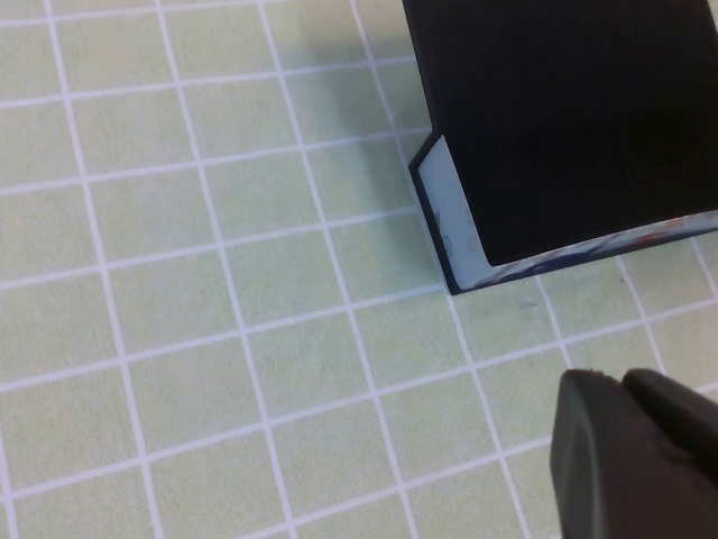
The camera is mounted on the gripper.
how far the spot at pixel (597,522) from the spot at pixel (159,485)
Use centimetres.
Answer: 22.9
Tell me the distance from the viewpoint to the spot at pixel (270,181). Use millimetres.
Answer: 313
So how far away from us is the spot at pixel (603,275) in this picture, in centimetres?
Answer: 33.9
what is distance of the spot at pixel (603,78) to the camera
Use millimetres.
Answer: 318
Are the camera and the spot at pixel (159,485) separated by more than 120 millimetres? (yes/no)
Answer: Yes
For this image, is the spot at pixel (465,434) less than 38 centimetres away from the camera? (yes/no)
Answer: Yes
